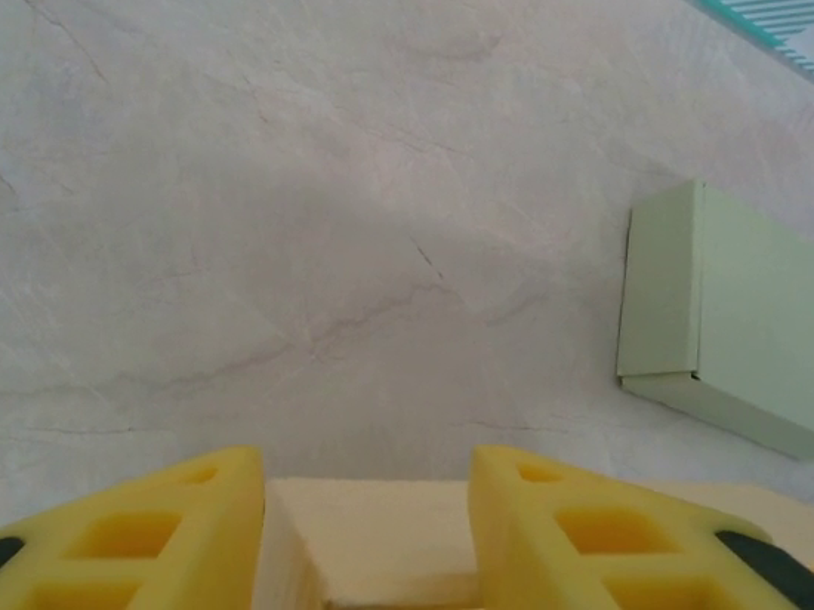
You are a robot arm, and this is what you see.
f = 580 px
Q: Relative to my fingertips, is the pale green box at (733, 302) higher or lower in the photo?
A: Higher
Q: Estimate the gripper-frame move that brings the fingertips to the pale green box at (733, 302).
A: Right: 18cm; down: 7cm; forward: 17cm
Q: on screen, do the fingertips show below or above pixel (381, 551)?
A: Above
